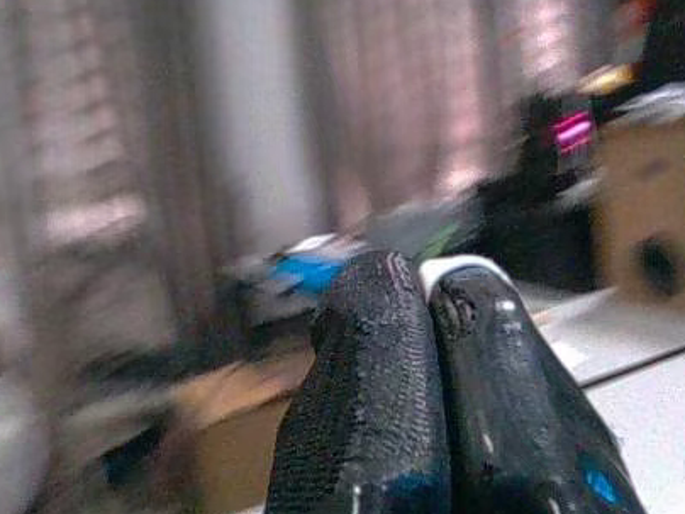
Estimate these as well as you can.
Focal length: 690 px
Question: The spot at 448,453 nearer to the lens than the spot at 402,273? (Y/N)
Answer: Y

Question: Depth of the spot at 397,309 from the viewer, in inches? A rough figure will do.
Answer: 3 inches

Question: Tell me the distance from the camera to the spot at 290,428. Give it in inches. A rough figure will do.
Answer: 3 inches

